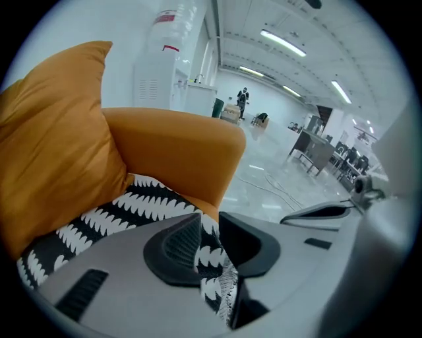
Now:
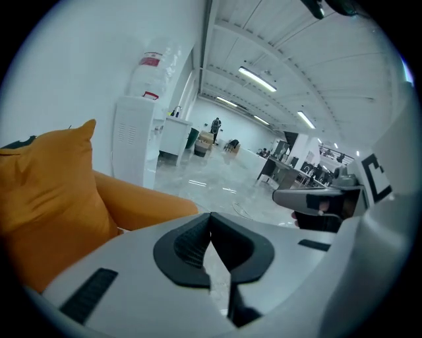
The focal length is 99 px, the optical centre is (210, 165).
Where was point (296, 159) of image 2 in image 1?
[330, 137]
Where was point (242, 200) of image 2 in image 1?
[275, 172]
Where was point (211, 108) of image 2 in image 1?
[235, 80]
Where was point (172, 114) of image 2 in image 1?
[194, 81]
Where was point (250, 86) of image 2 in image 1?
[275, 51]
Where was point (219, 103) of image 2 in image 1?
[243, 73]
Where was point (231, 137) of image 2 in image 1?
[259, 111]
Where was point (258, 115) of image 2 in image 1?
[287, 85]
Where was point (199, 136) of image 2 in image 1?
[224, 108]
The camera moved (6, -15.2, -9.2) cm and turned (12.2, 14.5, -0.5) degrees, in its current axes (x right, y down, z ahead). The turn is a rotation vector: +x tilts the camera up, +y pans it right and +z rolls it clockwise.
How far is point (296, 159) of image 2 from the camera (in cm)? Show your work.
Match in image 1: (330, 137)
Lens distortion: too large to triangulate
Estimated depth ≈ 363.2 cm
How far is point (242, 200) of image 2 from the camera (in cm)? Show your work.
Match in image 1: (275, 172)
Lens distortion: too large to triangulate
Estimated depth ≈ 140.1 cm
